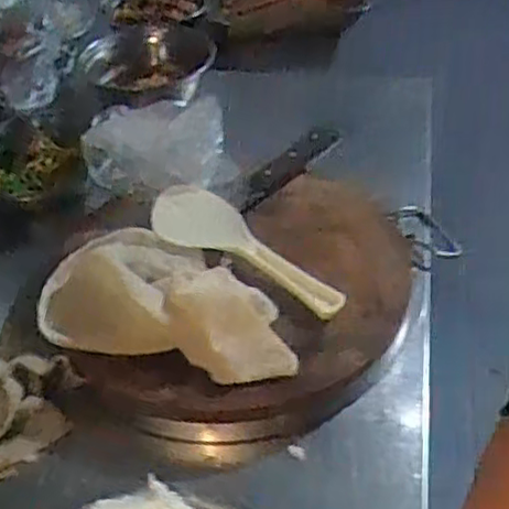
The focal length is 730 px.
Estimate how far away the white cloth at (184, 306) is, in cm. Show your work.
Edge pixels: (38, 301), (299, 362)
Actual size ≈ 24.4 cm
Apparent size = √((299 - 38)² + (362 - 301)²) = 268 px
Distance from the camera = focal length · actual size / apparent size = 730 · 24.4 / 268 = 66.5 cm
